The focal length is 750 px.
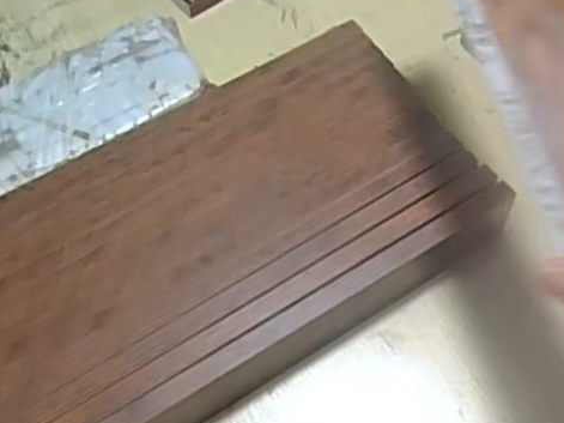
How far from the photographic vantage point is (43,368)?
0.490m

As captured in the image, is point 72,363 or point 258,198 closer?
point 72,363

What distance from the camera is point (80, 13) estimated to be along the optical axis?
2.422ft

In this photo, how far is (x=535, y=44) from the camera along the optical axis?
39.5cm

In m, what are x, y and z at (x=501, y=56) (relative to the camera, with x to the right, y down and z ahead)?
(0.112, -0.079, 0.377)

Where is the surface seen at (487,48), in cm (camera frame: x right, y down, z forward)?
(10.6, -8.4, 37.9)

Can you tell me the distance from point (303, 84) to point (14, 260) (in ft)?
0.833

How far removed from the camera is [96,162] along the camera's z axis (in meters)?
0.572

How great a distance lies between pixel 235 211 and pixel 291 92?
0.117m

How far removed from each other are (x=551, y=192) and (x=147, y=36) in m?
0.396

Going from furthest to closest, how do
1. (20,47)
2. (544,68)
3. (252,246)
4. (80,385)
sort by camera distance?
1. (20,47)
2. (252,246)
3. (80,385)
4. (544,68)

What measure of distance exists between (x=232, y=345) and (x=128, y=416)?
7.7 centimetres

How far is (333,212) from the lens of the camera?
54.5 centimetres

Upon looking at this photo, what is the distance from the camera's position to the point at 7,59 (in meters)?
0.711

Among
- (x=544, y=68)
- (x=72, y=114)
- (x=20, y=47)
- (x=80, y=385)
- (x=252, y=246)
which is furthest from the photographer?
(x=20, y=47)

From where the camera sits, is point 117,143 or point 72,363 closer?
point 72,363

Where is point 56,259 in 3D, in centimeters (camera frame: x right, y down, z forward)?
(-15.5, 3.2, 52.7)

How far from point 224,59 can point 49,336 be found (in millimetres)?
307

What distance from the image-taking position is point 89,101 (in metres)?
0.604

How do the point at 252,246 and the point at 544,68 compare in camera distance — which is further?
the point at 252,246

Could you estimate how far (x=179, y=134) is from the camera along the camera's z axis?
22.74 inches

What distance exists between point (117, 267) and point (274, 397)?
141mm

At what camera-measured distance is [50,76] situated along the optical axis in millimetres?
613
